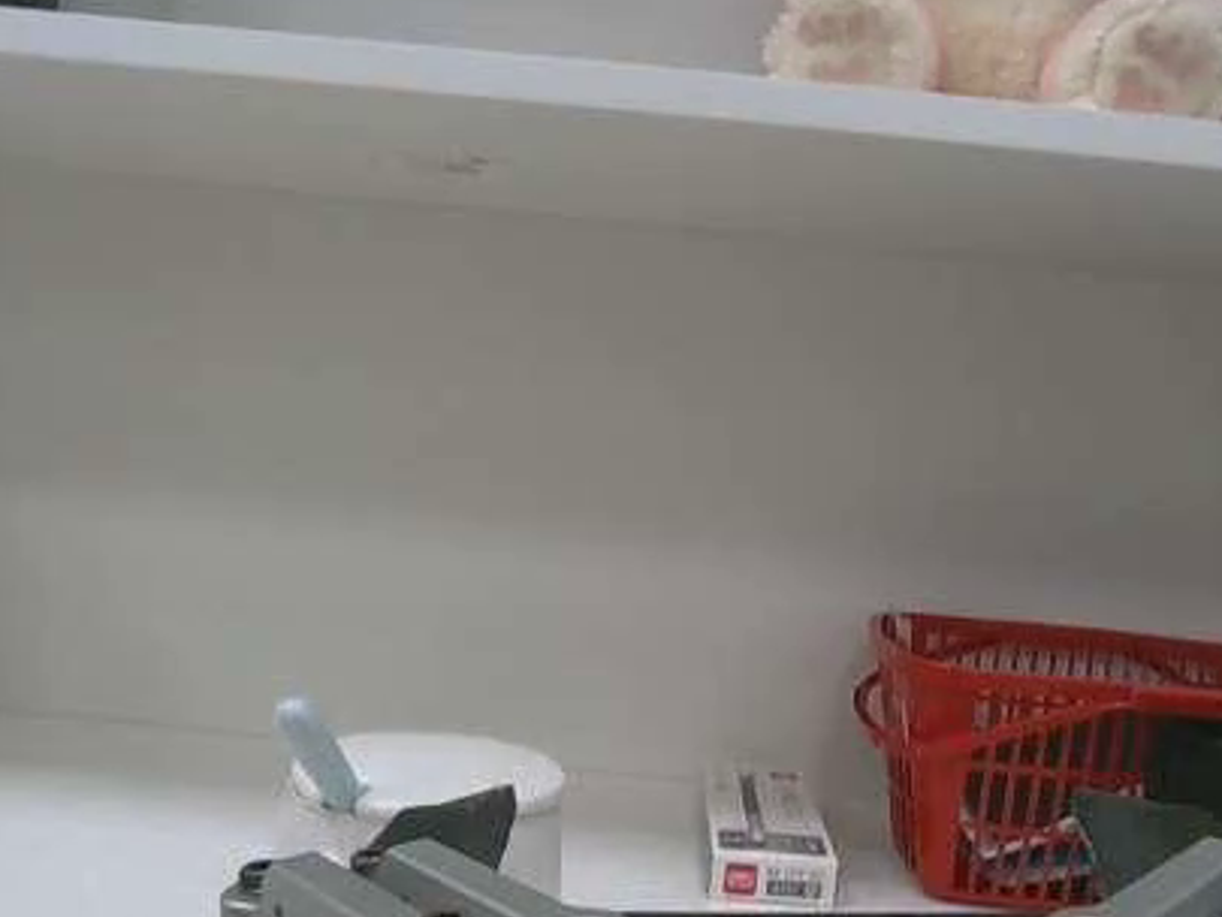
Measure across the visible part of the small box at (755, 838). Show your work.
Physical size ≈ 5.9 cm
Opposite edges: (710, 838), (831, 838)
Size in pixels = 831 - 710 = 121 px
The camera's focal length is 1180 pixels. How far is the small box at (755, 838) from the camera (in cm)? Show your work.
Depth = focal length * physical size / size in pixels = 1180 * 5.9 / 121 = 57.5 cm
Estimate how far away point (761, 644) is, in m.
0.705
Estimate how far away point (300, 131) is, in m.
0.535
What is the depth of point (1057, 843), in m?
0.541
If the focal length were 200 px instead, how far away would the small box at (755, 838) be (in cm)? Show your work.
Depth = focal length * physical size / size in pixels = 200 * 5.9 / 121 = 9.8 cm
